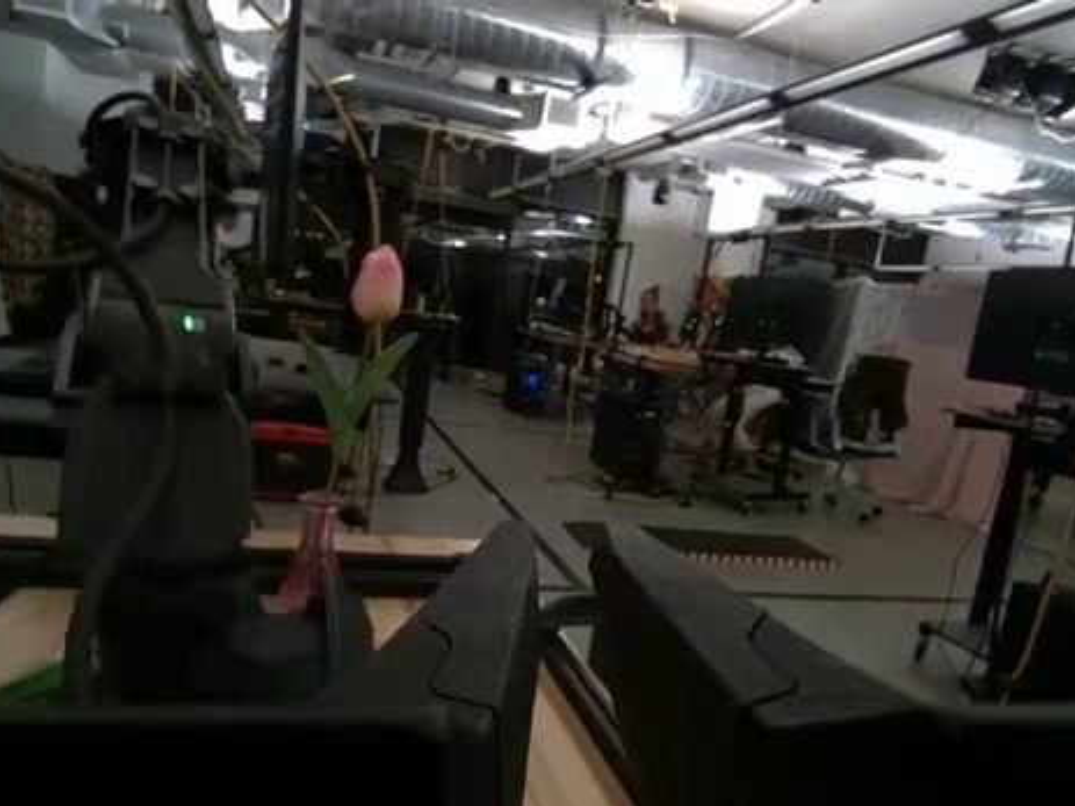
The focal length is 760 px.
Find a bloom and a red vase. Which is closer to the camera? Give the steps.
Bloom: pixel (381, 270), depth ≈ 47.3 cm
Red vase: pixel (314, 565), depth ≈ 55.7 cm
Compare the depths: 47.3 < 55.7
Closer: bloom
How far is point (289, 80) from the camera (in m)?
0.97
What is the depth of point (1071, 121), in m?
4.87
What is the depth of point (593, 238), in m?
5.79
